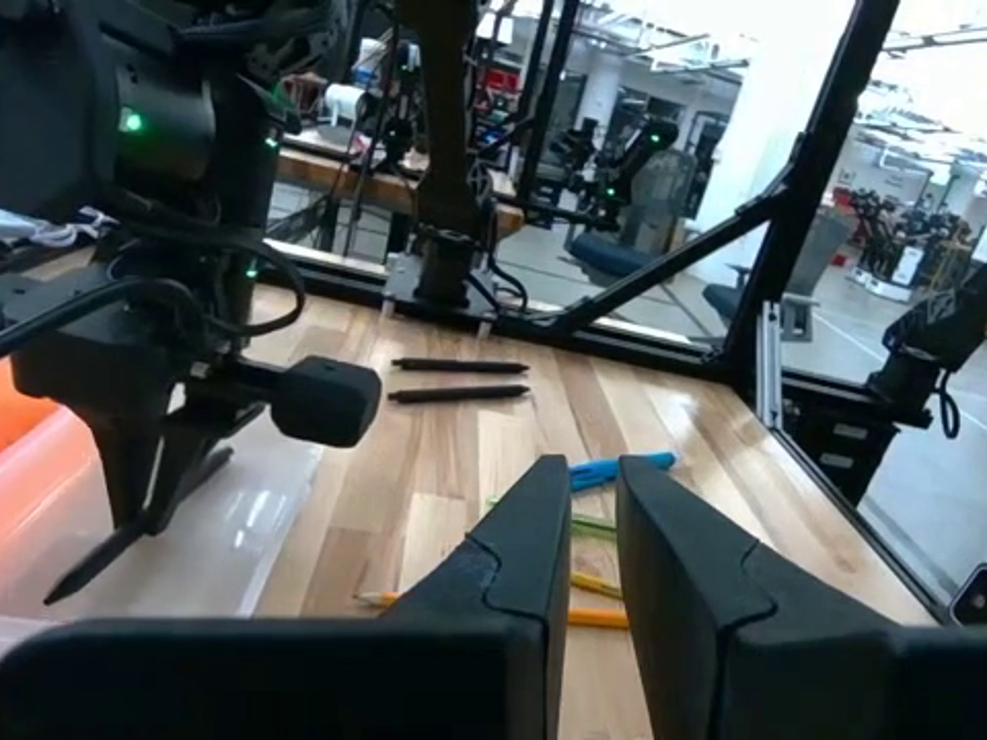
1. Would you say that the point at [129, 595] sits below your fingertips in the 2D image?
Yes.
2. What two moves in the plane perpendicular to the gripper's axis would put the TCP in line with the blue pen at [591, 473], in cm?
3 cm right, 18 cm down.
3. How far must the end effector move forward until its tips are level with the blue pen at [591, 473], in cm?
Around 35 cm.
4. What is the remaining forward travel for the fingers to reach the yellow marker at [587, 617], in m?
Around 0.20 m.
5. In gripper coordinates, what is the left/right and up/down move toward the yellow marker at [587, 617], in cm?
2 cm right, 19 cm down.
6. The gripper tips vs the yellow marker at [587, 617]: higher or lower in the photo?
Higher.
